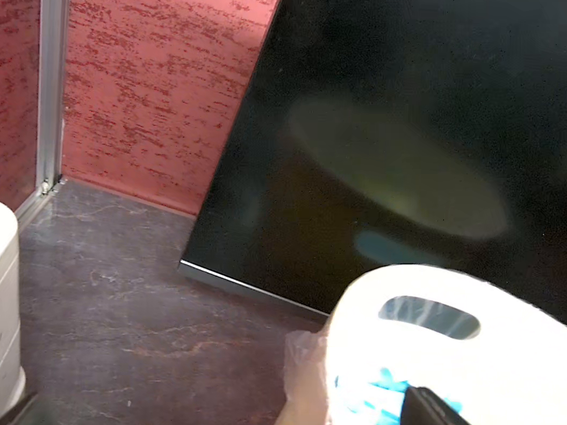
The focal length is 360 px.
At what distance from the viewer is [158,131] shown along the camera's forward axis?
0.642 metres

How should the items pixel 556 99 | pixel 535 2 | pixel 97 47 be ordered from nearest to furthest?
1. pixel 535 2
2. pixel 556 99
3. pixel 97 47

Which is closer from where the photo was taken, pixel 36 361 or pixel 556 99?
pixel 556 99

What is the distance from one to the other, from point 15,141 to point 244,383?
49.9cm

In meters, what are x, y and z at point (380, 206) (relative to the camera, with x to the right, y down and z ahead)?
(0.073, -0.005, 0.299)

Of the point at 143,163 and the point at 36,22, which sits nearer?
the point at 36,22

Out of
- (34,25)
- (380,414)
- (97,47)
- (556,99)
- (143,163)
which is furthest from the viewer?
(143,163)

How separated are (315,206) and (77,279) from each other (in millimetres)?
390

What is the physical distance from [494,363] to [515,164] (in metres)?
0.151

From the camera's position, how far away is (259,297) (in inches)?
13.65

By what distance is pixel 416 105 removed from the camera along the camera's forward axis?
257 mm

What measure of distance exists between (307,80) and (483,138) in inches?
5.03

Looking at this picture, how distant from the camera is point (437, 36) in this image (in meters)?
0.234

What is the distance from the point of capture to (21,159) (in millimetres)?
560

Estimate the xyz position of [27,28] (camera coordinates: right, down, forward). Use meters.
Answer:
(-0.377, -0.254, 0.473)

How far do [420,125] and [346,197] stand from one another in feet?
0.229

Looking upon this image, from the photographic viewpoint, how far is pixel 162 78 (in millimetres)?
593

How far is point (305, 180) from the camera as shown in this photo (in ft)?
0.934

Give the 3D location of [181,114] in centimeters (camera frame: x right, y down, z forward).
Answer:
(-18.5, -16.6, 62.7)

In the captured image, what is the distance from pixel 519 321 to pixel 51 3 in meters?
0.673

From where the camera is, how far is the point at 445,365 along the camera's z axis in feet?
1.103

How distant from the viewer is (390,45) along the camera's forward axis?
235mm

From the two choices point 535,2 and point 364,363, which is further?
point 364,363
